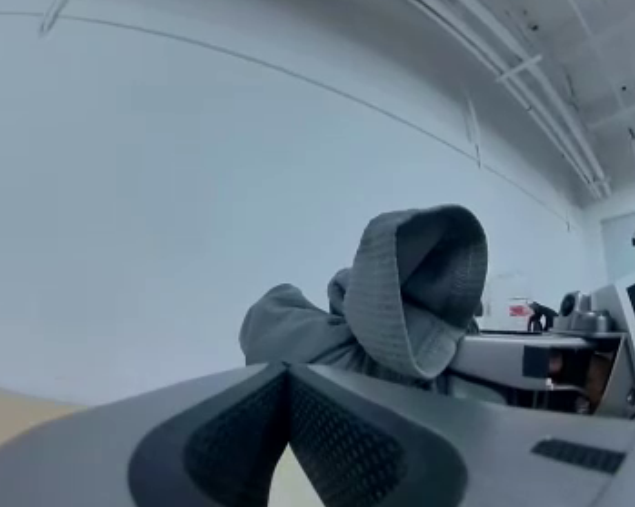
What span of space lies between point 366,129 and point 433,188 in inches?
21.30

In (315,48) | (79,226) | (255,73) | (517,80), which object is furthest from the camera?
(517,80)

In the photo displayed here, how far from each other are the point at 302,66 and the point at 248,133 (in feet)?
1.77

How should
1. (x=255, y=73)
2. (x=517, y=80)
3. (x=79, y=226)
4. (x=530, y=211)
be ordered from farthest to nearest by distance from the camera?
(x=530, y=211), (x=517, y=80), (x=255, y=73), (x=79, y=226)

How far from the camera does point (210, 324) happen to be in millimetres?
855

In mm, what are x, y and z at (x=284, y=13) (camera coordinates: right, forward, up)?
(-156, 1200, 1336)

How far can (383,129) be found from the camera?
1.40 m

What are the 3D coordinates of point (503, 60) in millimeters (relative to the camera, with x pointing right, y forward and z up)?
(1414, 1568, 1382)

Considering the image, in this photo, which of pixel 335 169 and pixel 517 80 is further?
pixel 517 80

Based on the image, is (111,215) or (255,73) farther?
(255,73)

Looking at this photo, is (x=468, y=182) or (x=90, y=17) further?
(x=468, y=182)

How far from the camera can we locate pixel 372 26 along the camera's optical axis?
5.135 ft

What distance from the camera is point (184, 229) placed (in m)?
0.85

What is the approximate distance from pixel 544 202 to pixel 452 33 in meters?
2.20

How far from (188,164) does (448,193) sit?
146.7 centimetres

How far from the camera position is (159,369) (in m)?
0.76

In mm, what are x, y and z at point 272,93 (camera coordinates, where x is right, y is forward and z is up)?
(-193, 1086, 711)

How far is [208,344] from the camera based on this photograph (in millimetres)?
843

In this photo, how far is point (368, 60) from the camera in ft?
4.78

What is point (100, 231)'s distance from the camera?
2.342ft

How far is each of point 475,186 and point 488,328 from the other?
96.5 cm

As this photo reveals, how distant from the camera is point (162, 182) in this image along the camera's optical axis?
830 mm

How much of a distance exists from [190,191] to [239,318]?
474 millimetres
